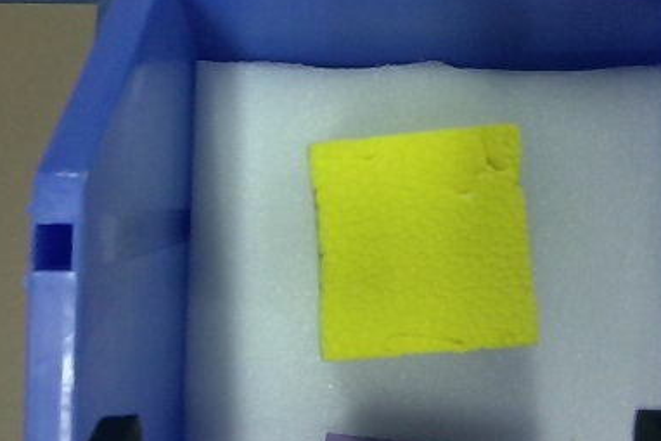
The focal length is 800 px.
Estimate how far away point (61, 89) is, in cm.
31.4
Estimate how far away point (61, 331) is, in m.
0.170
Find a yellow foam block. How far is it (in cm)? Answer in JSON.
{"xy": [424, 242], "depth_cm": 21.2}
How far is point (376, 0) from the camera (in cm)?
25.2
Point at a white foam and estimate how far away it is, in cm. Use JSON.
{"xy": [551, 403], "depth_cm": 26.6}
